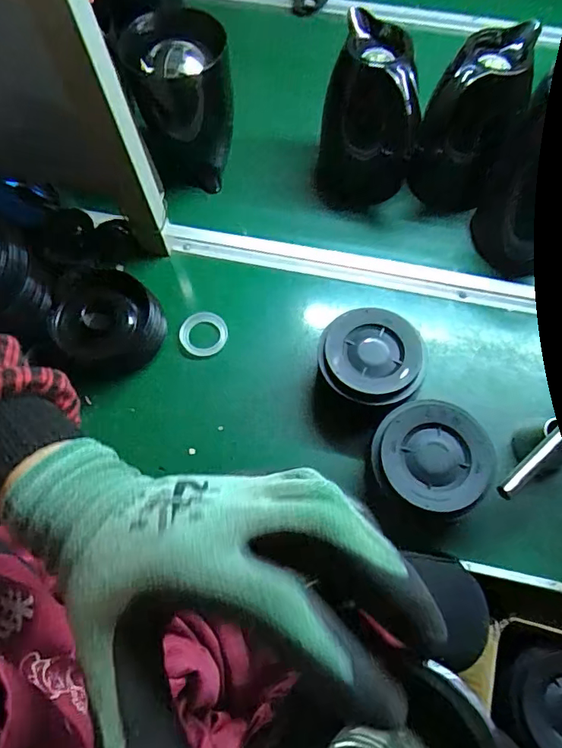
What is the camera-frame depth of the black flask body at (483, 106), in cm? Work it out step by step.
Edges: (526, 21), (429, 211)
True span parallel to the image plane ≈ 26.6 cm
Span in the image = √((526 - 429)² + (211 - 21)²) = 213 px
Focal length ≈ 500 px
Depth = focal length × true span / span in the image = 500 × 26.6 / 213 = 62.4 cm
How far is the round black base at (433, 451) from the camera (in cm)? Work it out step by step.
Edges: (370, 458), (496, 458)
True span parallel to the image plane ≈ 12.5 cm
Span in the image = 496 - 370 = 126 px
Depth = focal length × true span / span in the image = 500 × 12.5 / 126 = 49.6 cm
